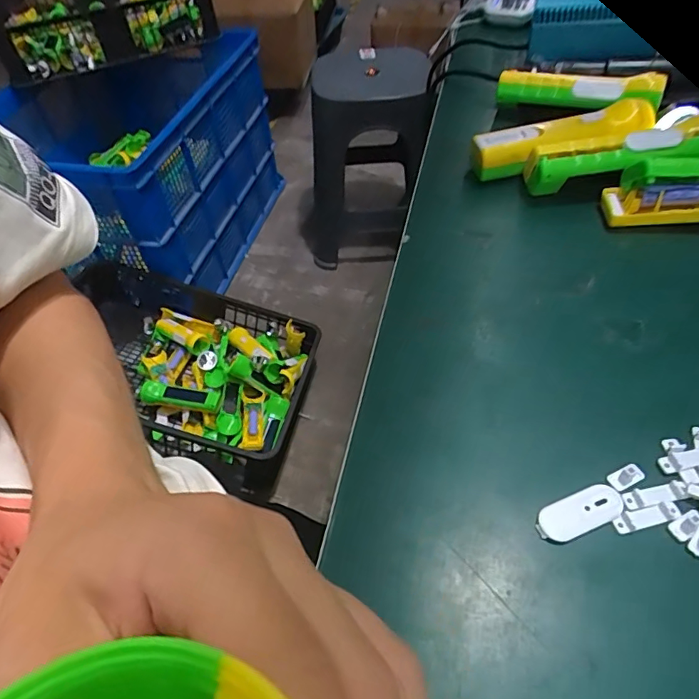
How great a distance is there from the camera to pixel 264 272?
1.543m

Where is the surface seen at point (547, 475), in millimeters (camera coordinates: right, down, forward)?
(114, 73, 287)

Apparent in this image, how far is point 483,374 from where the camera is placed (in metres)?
0.344

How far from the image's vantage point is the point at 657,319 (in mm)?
366

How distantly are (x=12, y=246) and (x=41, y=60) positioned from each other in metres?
1.378

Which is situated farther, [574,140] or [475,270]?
[574,140]

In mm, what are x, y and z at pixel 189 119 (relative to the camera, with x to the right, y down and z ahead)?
(-385, -552, 1195)

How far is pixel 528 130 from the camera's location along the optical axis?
49.2 cm

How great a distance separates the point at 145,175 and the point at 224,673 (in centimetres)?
118.8

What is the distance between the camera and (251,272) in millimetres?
1546

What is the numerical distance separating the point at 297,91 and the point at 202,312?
1233 millimetres

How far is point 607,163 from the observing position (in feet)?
1.472

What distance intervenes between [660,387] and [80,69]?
1555mm

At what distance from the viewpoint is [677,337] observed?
0.355m

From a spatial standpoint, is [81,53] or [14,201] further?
[81,53]

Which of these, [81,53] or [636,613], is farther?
[81,53]

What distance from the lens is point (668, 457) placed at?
291mm

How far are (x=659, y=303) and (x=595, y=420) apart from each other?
13.1 cm

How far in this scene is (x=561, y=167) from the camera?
450 mm

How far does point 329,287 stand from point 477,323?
1135 millimetres

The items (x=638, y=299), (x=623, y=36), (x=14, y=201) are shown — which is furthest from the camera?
(x=623, y=36)

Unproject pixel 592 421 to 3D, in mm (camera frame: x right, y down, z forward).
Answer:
(151, 45, 309)

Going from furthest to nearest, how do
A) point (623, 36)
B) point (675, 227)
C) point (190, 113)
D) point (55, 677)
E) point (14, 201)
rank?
1. point (190, 113)
2. point (623, 36)
3. point (675, 227)
4. point (14, 201)
5. point (55, 677)
